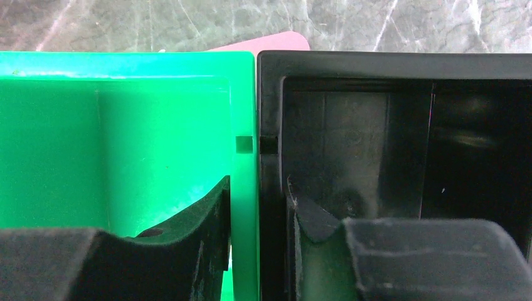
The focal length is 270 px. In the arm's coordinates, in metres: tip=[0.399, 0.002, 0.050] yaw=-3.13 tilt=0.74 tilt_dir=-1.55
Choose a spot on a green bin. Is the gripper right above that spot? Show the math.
Green bin: at (128, 128)
Going straight down, the gripper lands at: (260, 183)
Gap right in the picture ≈ -0.091 m
Gap up in the picture ≈ 0.028 m
Picture right, in the arm's axes = (cos(yaw), sin(yaw)) = (cos(-3.13), sin(-3.13)) = (-1.000, -0.012)
Picture up, in the arm's axes = (-sin(yaw), cos(yaw)) = (0.012, -1.000)
Move = gap right × picture right + gap up × picture up = -0.091 × (-1.000, -0.012) + 0.028 × (0.012, -1.000) = (0.091, -0.027) m
New position = tip + move = (0.399, 0.002) + (0.091, -0.027) = (0.490, -0.025) m
Distance to move = √(0.091² + (-0.027)²) = 0.095 m
Lined up (within 0.02 m)? 0.095 ≥ 0.02, so no
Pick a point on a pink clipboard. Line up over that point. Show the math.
Pink clipboard: at (288, 40)
Going straight down, the gripper lands at: (260, 183)
Gap right in the picture ≈ 0.017 m
Gap up in the picture ≈ 0.085 m
Picture right, in the arm's axes = (cos(yaw), sin(yaw)) = (cos(-3.13), sin(-3.13)) = (-1.000, -0.012)
Picture up, in the arm's axes = (-sin(yaw), cos(yaw)) = (0.012, -1.000)
Move = gap right × picture right + gap up × picture up = 0.017 × (-1.000, -0.012) + 0.085 × (0.012, -1.000) = (-0.016, -0.085) m
New position = tip + move = (0.399, 0.002) + (-0.016, -0.085) = (0.383, -0.083) m
Distance to move = √((-0.016)² + (-0.085)²) = 0.086 m
Already lined up (within 0.02 m)? 0.086 ≥ 0.02, so no
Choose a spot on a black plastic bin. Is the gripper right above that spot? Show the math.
Black plastic bin: at (396, 137)
Going straight down, the gripper lands at: (260, 183)
Gap right in the picture ≈ 0.091 m
Gap up in the picture ≈ 0.022 m
Picture right, in the arm's axes = (cos(yaw), sin(yaw)) = (cos(-3.13), sin(-3.13)) = (-1.000, -0.012)
Picture up, in the arm's axes = (-sin(yaw), cos(yaw)) = (0.012, -1.000)
Move = gap right × picture right + gap up × picture up = 0.091 × (-1.000, -0.012) + 0.022 × (0.012, -1.000) = (-0.091, -0.023) m
New position = tip + move = (0.399, 0.002) + (-0.091, -0.023) = (0.308, -0.021) m
Distance to move = √((-0.091)² + (-0.023)²) = 0.094 m
Lined up (within 0.02 m)? 0.094 ≥ 0.02, so no
